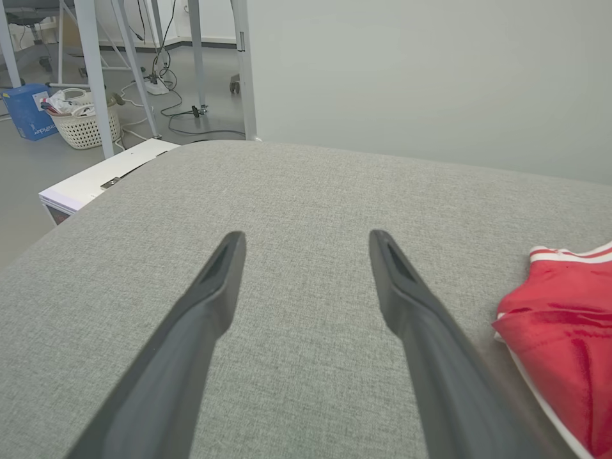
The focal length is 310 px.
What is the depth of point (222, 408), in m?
0.159
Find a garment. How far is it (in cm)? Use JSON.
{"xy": [600, 323], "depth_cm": 15.8}
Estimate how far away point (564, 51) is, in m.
0.442
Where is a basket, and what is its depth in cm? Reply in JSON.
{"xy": [77, 128], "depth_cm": 114.1}
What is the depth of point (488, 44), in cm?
47.0
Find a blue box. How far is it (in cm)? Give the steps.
Location: (29, 116)
Opposite edges: (22, 85), (38, 138)
Size in pixels = sqrt((38 - 22)^2 + (138 - 85)^2) = 55 px
Real size ≈ 20.8 cm
Depth = focal length * real size / size in pixels = 310 * 20.8 / 55 = 117.2 cm
